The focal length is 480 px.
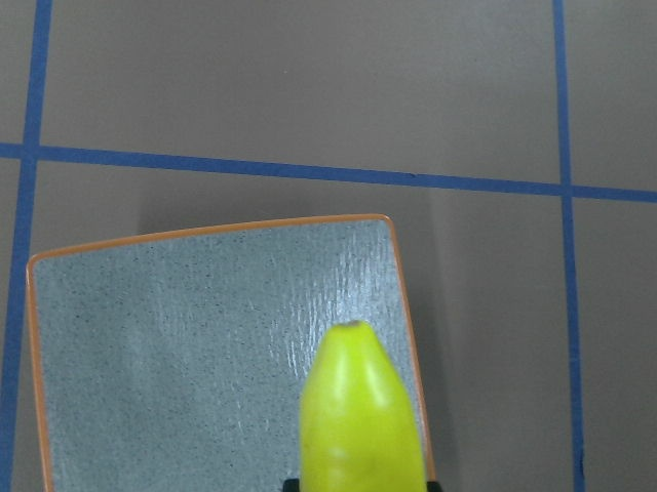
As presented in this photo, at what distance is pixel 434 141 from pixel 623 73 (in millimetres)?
196

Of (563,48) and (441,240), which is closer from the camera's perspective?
(441,240)

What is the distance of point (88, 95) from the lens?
33.1 centimetres

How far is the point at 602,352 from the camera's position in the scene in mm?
389

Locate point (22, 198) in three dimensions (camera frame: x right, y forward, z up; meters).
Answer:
(-0.204, 0.316, 0.033)

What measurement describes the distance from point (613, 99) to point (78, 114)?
43.2 centimetres

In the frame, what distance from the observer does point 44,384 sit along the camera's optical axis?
0.256 m

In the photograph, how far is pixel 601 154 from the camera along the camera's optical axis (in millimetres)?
407

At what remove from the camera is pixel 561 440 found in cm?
37.5

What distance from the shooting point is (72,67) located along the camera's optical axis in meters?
0.330

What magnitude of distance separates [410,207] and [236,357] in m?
0.173

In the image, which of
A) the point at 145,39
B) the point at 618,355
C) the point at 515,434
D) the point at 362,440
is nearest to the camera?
the point at 362,440

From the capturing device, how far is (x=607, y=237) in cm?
40.1

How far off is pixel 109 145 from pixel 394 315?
22.7cm

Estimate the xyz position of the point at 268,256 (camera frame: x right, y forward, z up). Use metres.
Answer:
(-0.037, 0.291, -0.005)

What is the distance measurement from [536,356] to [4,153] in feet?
1.357

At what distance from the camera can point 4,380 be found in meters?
0.302

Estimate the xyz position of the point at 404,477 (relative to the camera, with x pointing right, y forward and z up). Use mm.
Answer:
(23, 144, -70)

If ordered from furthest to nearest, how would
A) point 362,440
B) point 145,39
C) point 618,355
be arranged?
point 618,355 → point 145,39 → point 362,440

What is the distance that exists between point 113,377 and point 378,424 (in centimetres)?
18.9

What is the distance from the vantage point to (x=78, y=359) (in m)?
0.265

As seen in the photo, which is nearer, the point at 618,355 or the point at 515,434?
the point at 515,434

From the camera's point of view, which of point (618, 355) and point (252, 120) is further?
point (618, 355)
